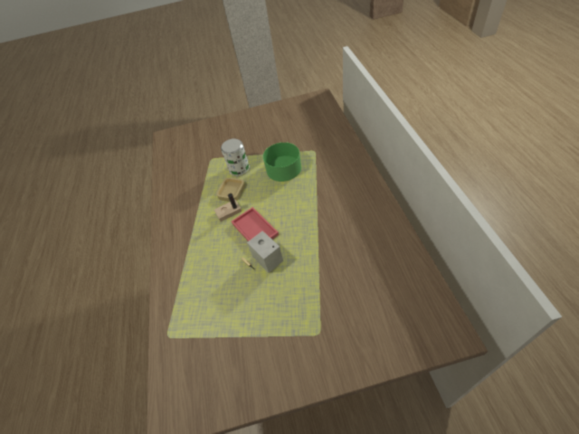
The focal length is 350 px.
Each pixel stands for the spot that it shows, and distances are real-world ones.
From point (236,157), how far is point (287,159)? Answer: 0.19 m
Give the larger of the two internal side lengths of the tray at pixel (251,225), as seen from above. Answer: 0.13 m
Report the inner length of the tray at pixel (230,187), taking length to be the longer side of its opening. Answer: 0.08 m
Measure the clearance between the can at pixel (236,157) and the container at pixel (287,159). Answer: 0.06 m
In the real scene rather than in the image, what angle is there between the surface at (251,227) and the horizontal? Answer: 0°
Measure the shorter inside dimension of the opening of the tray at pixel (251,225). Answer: 0.07 m
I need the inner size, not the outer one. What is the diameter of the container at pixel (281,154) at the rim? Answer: 0.12 m
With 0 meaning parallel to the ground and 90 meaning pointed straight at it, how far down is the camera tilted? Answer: 51°
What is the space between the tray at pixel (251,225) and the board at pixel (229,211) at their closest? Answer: 0.02 m
